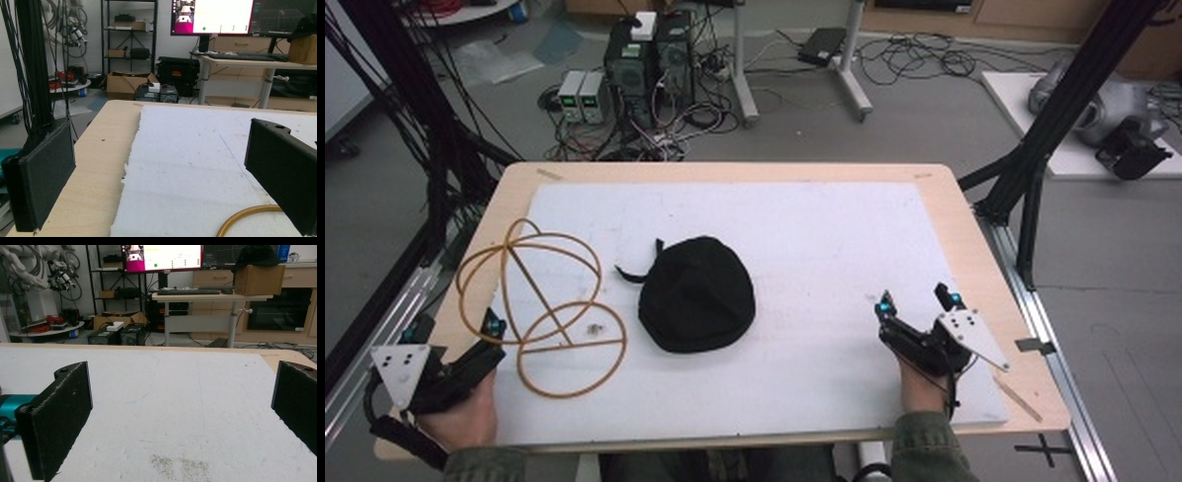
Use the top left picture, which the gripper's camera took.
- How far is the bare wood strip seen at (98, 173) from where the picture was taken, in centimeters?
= 27
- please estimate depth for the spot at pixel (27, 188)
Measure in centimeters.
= 6
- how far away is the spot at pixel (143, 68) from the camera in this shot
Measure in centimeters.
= 333
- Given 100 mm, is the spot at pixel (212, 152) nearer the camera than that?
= No
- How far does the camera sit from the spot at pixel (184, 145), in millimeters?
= 320
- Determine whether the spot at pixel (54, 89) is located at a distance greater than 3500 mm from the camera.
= No
